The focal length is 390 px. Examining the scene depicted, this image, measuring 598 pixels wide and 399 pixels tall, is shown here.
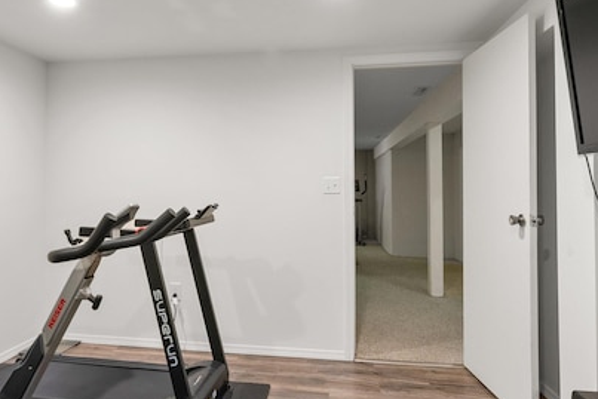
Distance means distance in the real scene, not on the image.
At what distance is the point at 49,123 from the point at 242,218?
1.78 metres

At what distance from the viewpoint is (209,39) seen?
2.73 m

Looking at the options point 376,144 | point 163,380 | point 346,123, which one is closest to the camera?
point 163,380

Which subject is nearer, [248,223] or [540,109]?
[540,109]

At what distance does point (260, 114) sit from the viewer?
2.97 metres

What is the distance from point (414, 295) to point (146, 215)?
3281 mm

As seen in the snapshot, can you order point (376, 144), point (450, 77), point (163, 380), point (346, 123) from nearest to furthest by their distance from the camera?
point (163, 380) < point (346, 123) < point (450, 77) < point (376, 144)

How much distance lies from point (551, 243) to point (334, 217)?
4.33 ft

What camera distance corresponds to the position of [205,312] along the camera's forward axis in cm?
229

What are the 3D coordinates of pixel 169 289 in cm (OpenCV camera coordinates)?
(-101, 71, 292)

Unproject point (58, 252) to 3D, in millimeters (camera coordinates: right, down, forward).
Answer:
(-987, 221, 1522)

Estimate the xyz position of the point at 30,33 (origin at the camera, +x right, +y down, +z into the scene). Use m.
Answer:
(-1.80, -1.10, 2.57)

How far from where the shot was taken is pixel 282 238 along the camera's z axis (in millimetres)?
2926

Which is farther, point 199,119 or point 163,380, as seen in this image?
point 199,119

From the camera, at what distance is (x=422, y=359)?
2846mm

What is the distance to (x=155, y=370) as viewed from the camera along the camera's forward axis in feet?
7.53

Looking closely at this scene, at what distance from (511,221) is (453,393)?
3.57 feet

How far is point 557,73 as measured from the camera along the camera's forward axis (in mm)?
1960

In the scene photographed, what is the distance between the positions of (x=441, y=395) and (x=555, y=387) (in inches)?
25.2

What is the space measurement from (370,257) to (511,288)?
19.2 feet

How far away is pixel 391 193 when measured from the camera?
8410 millimetres

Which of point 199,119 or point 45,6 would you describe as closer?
point 45,6

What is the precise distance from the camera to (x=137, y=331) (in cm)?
298
